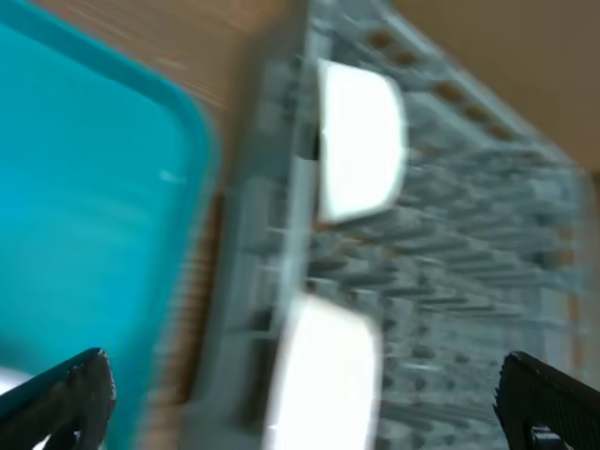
(1) So which is further, the rack at [456, 250] or the point at [151, 101]?
Solution: The farther one is the rack at [456, 250].
(2) Is the point at [428, 250] at a shallower depth than the point at [254, 356]? (Y/N)
Solution: N
(3) What depth does the camera see the point at [545, 74] at?
Solution: I'd say 47.8 centimeters.
(4) The point at [151, 101] from the rack at [456, 250], distance?
Solution: Estimated: 35.0 centimeters.
(5) Farther one, the point at [79, 330] or the point at [410, 54]?
Solution: That would be the point at [410, 54].
(6) Please give distance of the point at [254, 356] from the point at [545, 74].
Solution: Somewhere around 47.4 centimeters.
